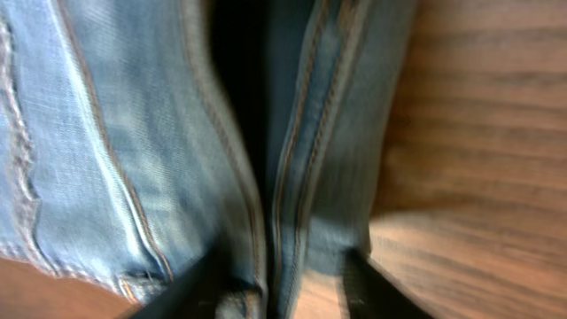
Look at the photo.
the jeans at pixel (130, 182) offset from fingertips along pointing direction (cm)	3.8
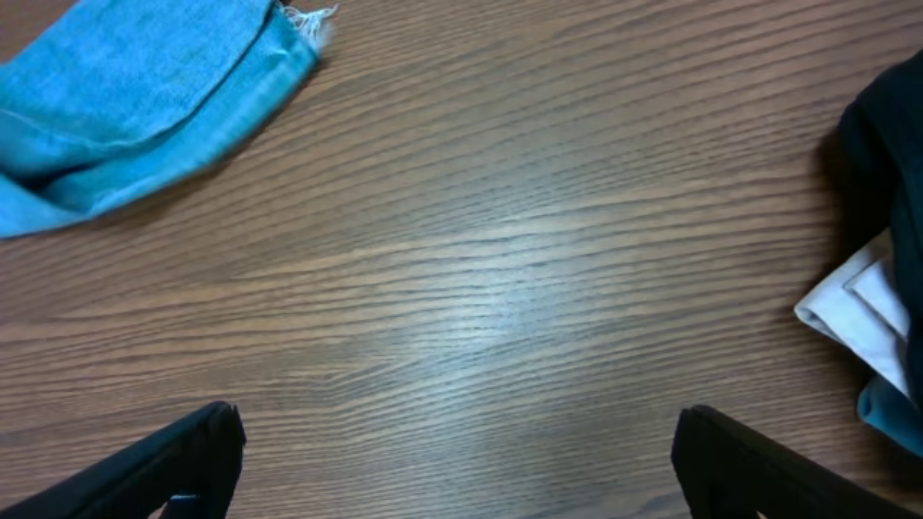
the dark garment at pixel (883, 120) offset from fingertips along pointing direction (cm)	13.4
